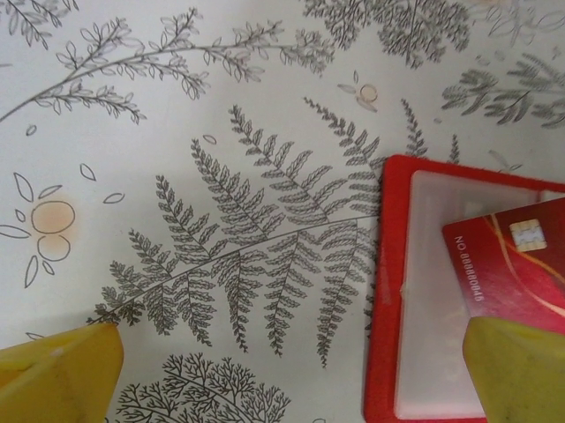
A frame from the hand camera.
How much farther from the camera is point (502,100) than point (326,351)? 2.9 centimeters
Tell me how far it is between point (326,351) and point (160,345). 6.0 centimeters
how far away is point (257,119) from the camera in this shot 13.1 centimeters
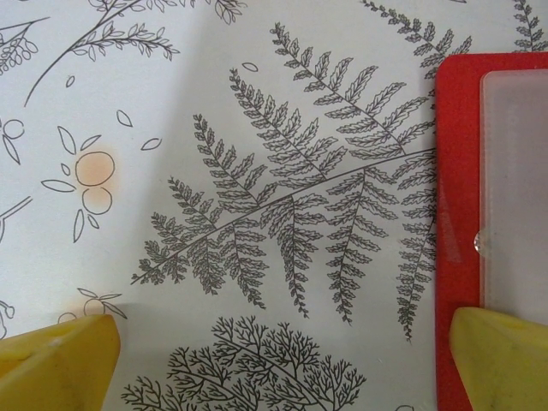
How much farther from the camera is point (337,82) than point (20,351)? 3.1 centimeters
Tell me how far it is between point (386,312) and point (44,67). 13.2 centimeters
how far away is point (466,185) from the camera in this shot 9.6 centimeters
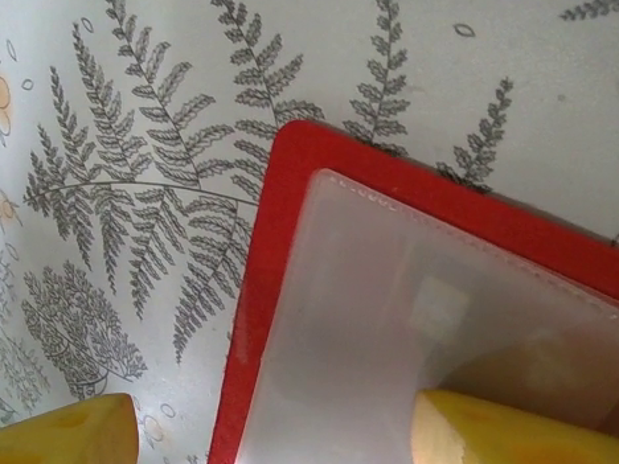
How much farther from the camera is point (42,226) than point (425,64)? 8.6 centimeters
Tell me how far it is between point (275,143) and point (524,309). 5.4 centimeters
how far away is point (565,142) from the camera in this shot 7.6 centimeters
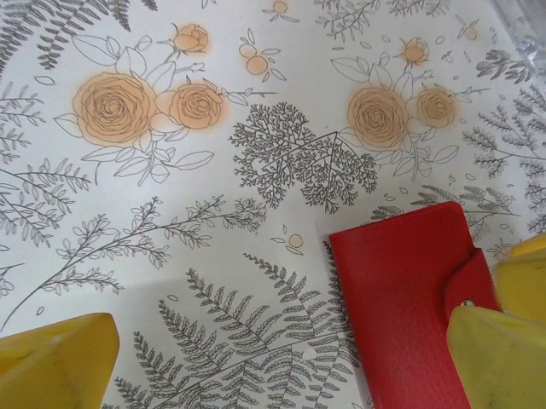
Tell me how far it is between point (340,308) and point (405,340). 3.5 centimeters
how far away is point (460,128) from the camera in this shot 21.0 centimeters
